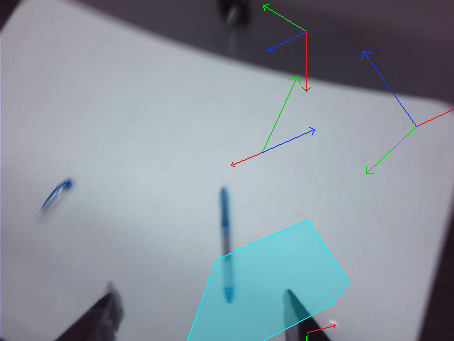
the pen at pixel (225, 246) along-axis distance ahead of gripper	9 inches
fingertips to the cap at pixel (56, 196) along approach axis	11 inches
